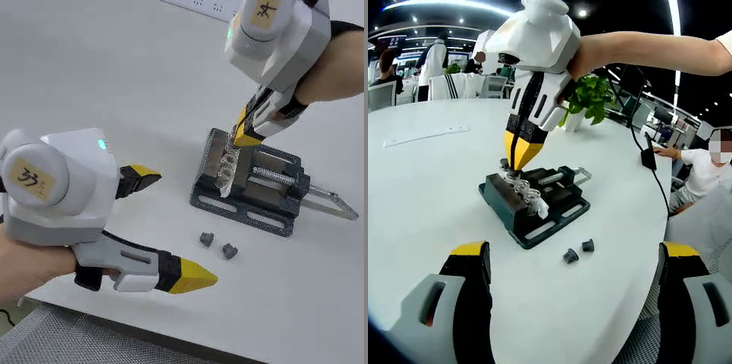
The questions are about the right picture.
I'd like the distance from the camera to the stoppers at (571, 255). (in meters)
Close to 0.181 m.
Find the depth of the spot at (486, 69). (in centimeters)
The depth is 336.8 cm.
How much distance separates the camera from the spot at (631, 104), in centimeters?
Its depth is about 143.5 cm.
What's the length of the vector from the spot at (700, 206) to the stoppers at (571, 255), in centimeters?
About 29.7 cm apart.
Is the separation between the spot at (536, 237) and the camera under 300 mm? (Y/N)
Y
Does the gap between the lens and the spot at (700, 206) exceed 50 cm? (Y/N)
N
